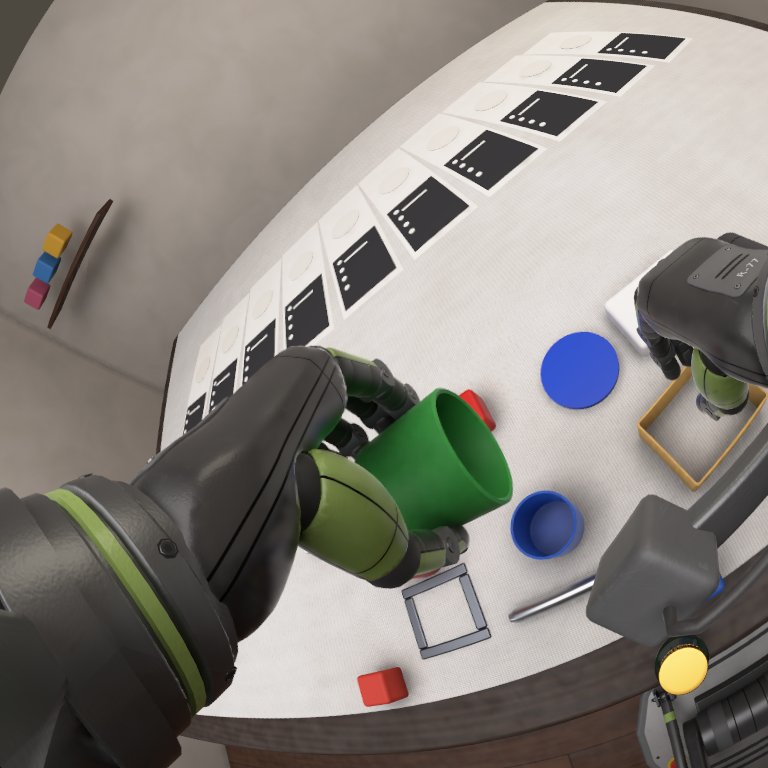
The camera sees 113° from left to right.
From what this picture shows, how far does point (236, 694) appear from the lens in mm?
610

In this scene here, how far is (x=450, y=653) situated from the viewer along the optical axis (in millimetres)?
417

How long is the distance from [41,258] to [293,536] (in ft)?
8.347

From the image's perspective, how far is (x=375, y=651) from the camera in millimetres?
483

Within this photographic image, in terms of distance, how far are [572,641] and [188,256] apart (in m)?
2.592

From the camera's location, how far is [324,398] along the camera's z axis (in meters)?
0.120

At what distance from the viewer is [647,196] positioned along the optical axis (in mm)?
476

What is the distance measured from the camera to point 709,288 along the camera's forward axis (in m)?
0.116

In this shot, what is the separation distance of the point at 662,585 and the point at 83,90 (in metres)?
2.567

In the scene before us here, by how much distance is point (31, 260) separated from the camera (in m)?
1.729

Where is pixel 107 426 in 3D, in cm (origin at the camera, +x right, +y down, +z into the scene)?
(-198.3, 30.5, 228.2)

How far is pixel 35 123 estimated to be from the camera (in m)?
1.173

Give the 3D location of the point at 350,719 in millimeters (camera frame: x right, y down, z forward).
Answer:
(-53, 532, 452)

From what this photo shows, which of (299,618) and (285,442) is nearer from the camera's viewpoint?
(285,442)

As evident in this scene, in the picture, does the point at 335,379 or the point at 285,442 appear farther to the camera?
the point at 335,379

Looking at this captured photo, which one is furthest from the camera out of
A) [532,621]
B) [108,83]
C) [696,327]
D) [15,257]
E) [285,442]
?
[15,257]

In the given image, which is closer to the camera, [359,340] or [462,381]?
[462,381]

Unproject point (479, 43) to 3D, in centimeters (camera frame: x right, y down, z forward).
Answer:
(39.5, -140.7, 113.2)

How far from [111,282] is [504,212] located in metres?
2.524

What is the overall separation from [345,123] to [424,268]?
1672 millimetres

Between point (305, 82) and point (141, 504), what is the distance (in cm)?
227.4

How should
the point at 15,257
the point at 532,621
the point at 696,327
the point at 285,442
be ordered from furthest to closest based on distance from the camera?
the point at 15,257, the point at 532,621, the point at 696,327, the point at 285,442

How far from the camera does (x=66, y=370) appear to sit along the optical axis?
86.26 inches
